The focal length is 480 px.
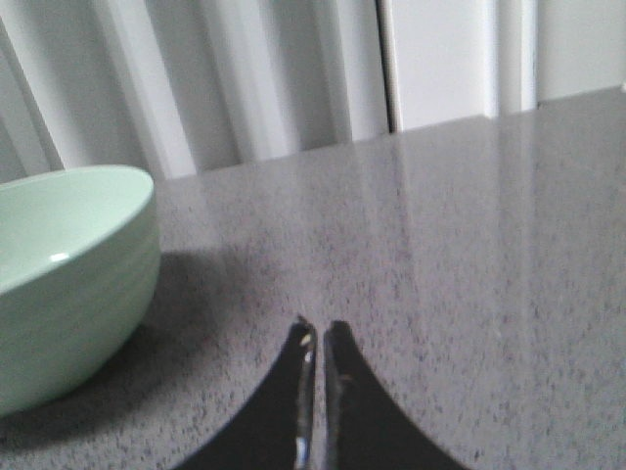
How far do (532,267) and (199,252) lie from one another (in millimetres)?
269

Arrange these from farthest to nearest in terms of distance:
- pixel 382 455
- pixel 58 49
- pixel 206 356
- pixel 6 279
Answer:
pixel 58 49
pixel 6 279
pixel 206 356
pixel 382 455

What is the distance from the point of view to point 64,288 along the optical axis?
223 mm

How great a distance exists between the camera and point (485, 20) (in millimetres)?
589

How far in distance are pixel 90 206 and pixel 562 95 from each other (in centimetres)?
59.8

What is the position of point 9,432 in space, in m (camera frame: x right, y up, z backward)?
(-0.167, -0.113, -0.261)

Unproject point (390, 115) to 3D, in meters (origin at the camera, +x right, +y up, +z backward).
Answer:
(0.101, 0.150, -0.656)

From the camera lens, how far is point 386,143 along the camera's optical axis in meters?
0.61

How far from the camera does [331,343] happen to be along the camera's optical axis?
0.328ft

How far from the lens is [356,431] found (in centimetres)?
7.1

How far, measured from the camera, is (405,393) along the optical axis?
0.24 meters

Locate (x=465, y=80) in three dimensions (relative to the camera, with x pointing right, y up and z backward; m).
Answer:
(0.193, 0.187, -0.626)

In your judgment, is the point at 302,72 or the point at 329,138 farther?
the point at 329,138

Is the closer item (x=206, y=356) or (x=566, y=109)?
(x=206, y=356)

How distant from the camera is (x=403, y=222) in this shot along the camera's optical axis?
40.4cm

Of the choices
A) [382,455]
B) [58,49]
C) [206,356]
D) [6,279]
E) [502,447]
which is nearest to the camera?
[382,455]

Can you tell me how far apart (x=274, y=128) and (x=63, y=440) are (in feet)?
1.55

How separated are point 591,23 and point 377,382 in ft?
2.26

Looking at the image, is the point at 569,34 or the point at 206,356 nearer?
the point at 206,356

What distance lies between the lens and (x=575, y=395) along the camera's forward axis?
21.8 cm

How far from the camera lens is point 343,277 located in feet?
1.12

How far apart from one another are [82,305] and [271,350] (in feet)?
0.35

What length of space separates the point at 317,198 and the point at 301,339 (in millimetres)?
391
